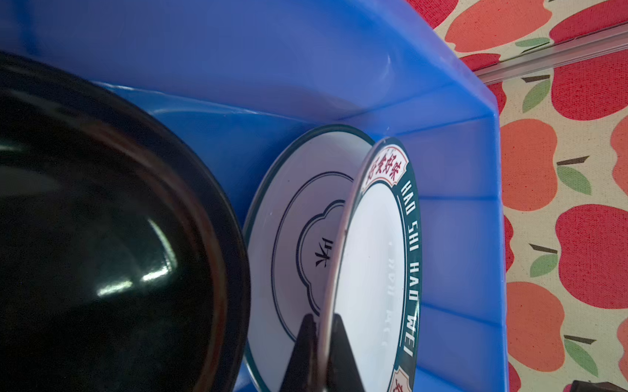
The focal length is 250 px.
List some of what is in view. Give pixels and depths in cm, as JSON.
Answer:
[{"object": "black plate", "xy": [85, 235], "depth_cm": 8.5}, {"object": "emblem plate", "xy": [297, 231], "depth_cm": 16.1}]

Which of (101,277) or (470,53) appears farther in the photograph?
(470,53)

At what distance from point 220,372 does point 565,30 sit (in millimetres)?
656

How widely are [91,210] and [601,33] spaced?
0.715 metres

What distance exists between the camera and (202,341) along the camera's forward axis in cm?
10.4

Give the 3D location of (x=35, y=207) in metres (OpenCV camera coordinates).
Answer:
(-0.083, 0.003, 0.077)

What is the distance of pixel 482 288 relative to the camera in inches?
8.05

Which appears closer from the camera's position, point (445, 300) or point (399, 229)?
point (399, 229)

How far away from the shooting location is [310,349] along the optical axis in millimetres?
76

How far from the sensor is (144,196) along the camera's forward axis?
0.092 metres

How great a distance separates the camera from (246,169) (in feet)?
0.468

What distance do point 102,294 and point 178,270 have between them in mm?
23

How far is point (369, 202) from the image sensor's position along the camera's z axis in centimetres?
14.8

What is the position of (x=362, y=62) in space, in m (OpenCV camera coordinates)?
(0.019, -0.050, 0.097)

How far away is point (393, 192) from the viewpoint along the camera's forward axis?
169 mm

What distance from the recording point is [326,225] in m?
0.179

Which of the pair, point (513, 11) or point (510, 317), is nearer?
point (513, 11)

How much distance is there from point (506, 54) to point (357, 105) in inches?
21.12
